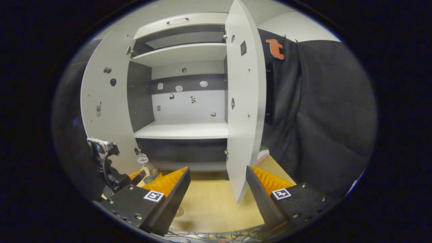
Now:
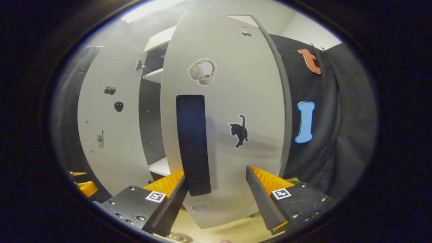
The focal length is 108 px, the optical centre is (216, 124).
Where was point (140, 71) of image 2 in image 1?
[129, 54]
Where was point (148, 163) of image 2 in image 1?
[134, 131]
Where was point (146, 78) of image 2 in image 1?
[133, 60]
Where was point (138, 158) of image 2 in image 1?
[126, 126]
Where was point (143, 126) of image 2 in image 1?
[129, 98]
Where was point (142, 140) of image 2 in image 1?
[129, 111]
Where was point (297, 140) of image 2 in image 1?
hidden
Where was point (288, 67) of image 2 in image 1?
hidden
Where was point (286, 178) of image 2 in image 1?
hidden
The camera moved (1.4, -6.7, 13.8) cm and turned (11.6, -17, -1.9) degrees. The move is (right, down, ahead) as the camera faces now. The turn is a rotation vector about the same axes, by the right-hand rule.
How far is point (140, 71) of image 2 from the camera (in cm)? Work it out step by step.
Same point in image 1: (129, 54)
Lens distortion: too large to triangulate
Depth ≈ 29.9 cm
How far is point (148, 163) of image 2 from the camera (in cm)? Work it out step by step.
Same point in image 1: (134, 131)
Lens distortion: too large to triangulate
Depth ≈ 36.0 cm
